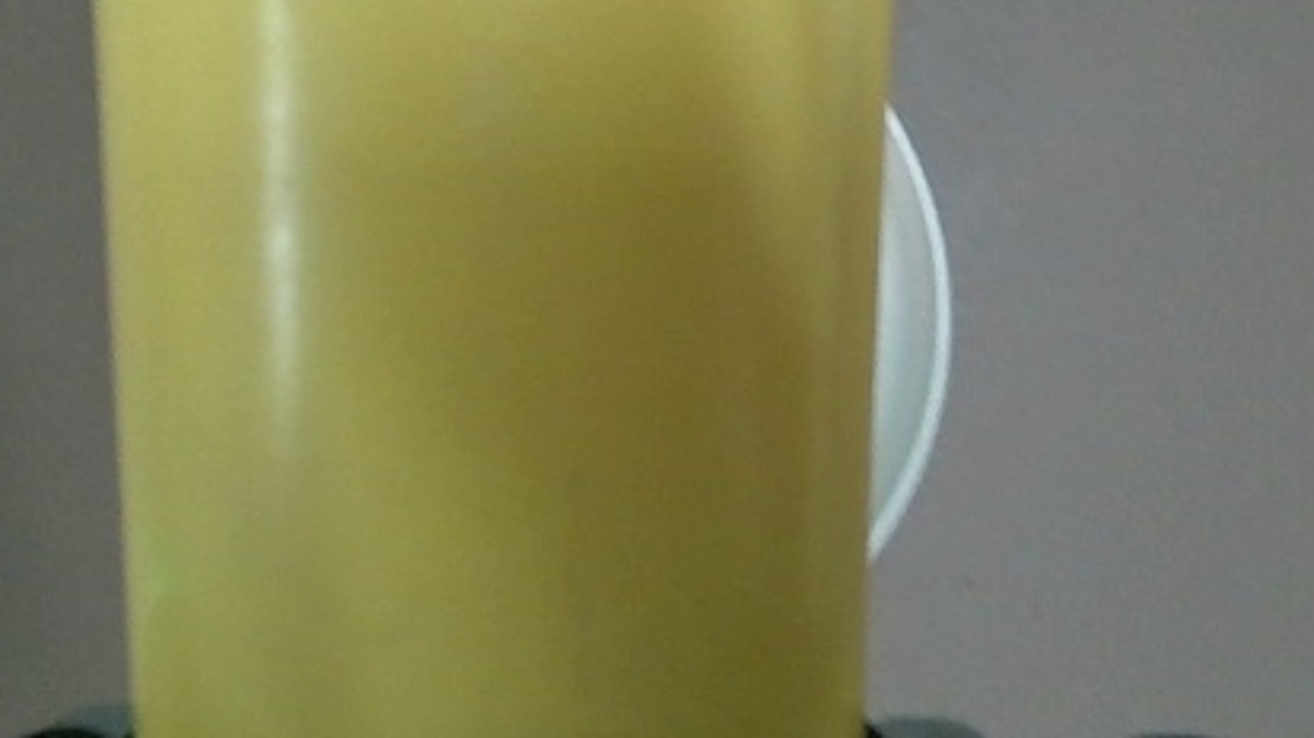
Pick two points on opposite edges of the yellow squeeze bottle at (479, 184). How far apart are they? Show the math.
Physical size ~ 5.3 cm
Edges: (106, 184), (876, 184)
Apparent size = 876 - 106 = 770 px
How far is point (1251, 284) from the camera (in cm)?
32.2
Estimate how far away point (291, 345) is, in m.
0.08
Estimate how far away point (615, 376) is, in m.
0.08
